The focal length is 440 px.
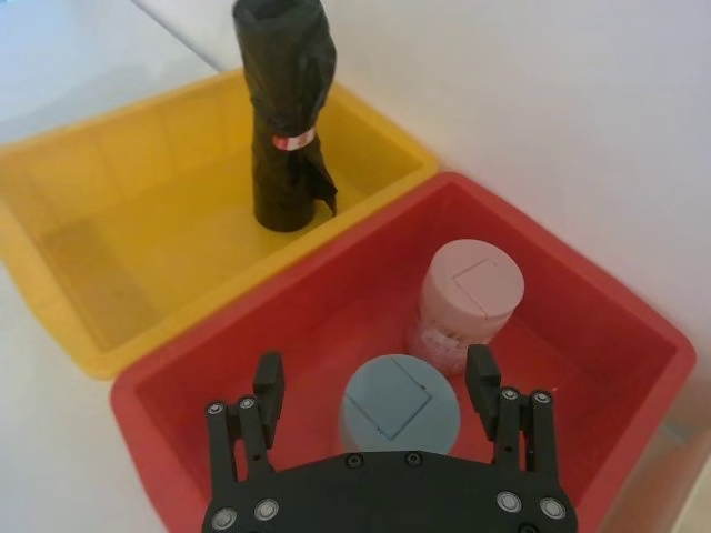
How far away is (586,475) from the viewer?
192mm

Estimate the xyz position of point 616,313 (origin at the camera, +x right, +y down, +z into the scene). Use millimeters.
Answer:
(146, 27, 244)

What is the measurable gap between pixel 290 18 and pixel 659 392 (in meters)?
0.26

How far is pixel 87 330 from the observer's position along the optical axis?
201mm

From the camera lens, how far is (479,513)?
0.10 m

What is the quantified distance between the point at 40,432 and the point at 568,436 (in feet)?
0.98

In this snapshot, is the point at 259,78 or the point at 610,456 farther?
the point at 259,78

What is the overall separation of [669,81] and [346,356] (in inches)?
8.52

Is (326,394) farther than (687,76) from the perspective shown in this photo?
Yes

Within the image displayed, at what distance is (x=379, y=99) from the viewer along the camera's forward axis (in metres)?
0.32

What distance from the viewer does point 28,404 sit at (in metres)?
0.24

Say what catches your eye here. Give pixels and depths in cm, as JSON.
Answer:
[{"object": "pale pink-lidded jar", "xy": [469, 289], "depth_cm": 21.9}]

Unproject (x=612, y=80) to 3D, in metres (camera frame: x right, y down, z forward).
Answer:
(0.122, -0.089, 0.206)

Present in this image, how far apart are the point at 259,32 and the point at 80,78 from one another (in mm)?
322

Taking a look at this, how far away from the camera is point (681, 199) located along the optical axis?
210 millimetres

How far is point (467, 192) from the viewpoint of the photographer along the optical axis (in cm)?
28.1

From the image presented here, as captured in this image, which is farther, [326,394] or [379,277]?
[379,277]

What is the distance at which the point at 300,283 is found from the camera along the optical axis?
23.1 centimetres
